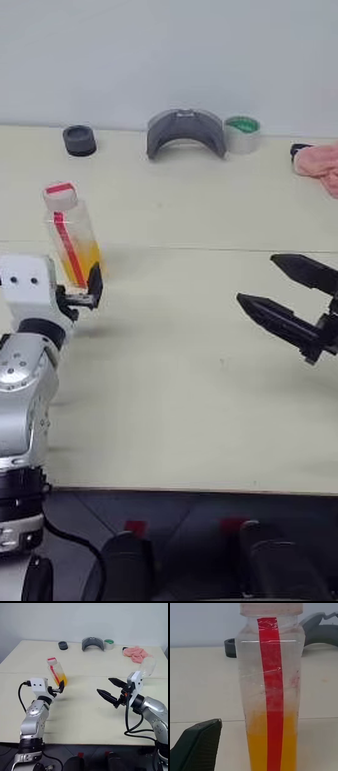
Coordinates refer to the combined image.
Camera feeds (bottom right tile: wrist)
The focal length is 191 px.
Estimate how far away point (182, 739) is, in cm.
7.3
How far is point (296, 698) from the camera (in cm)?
13.1
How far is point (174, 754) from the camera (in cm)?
6.5
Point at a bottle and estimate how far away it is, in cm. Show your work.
Pixel: (269, 688)
Edges: (240, 687), (300, 687)
Size in pixels = 300 - 240 = 60 px
Actual size ≈ 4.1 cm
Distance = focal length * actual size / size in pixels = 191 * 4.1 / 60 = 13.1 cm
